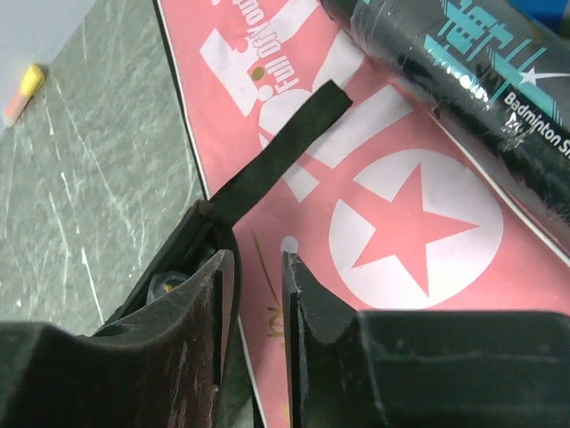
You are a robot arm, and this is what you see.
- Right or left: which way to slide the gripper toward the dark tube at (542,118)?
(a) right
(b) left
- (a) right
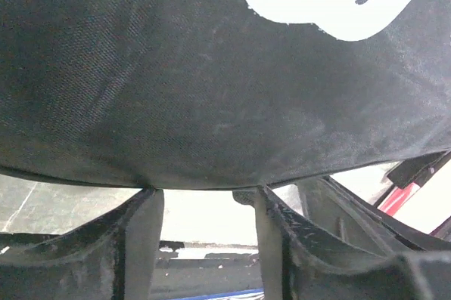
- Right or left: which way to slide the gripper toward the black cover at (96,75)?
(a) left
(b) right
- (a) left
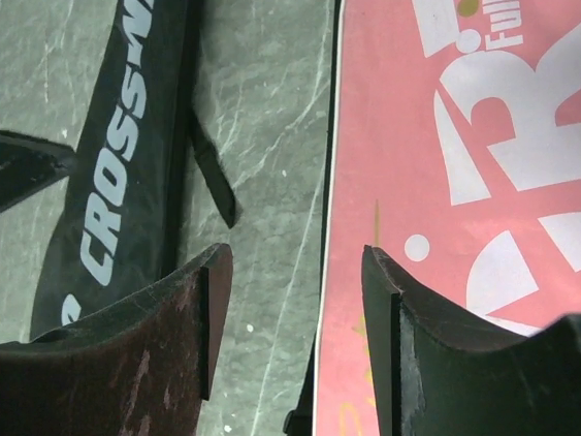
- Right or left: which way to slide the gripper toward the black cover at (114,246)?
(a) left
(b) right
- (a) left
